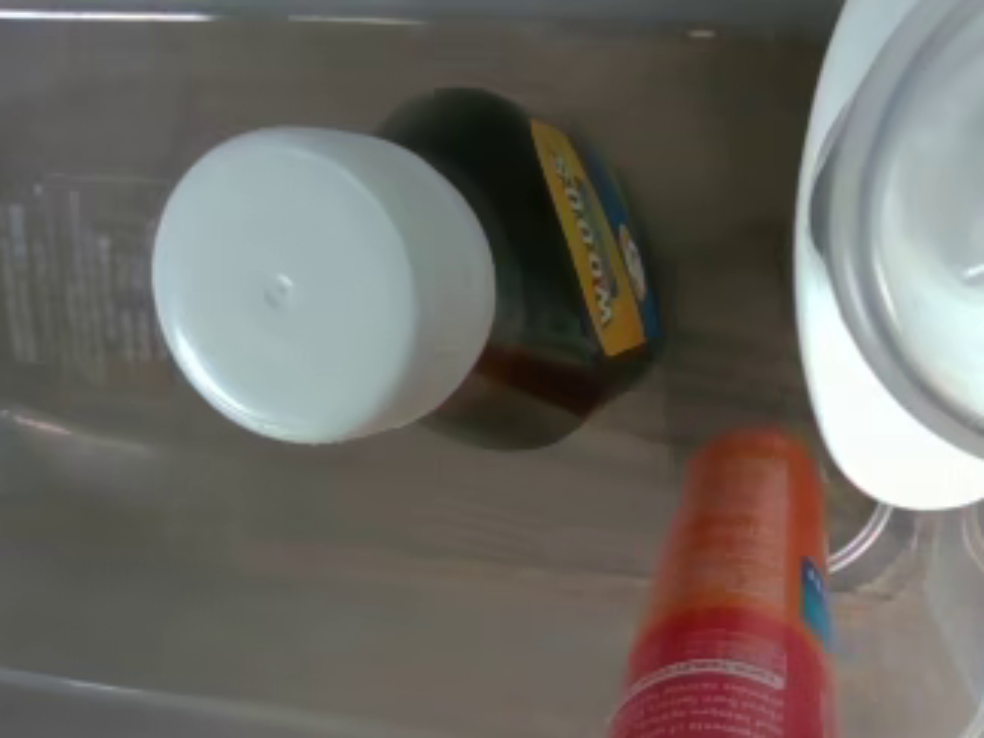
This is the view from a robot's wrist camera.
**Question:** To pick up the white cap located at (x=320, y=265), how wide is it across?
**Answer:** I'd put it at 3 centimetres.

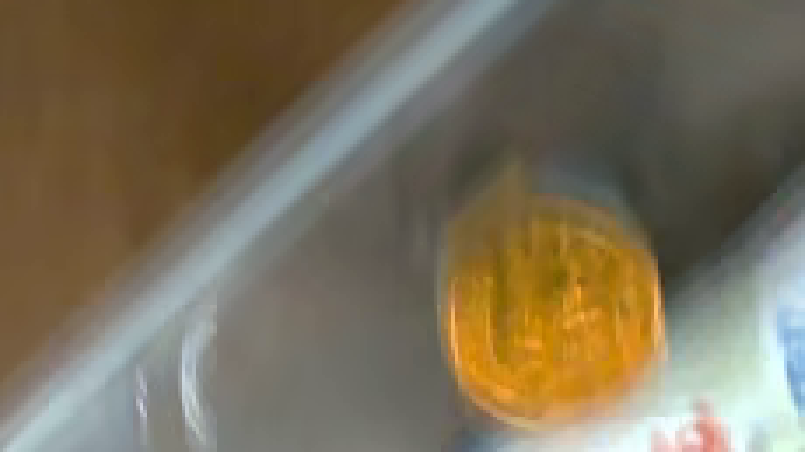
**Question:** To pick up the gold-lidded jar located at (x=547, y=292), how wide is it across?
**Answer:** I'd put it at 4 centimetres.

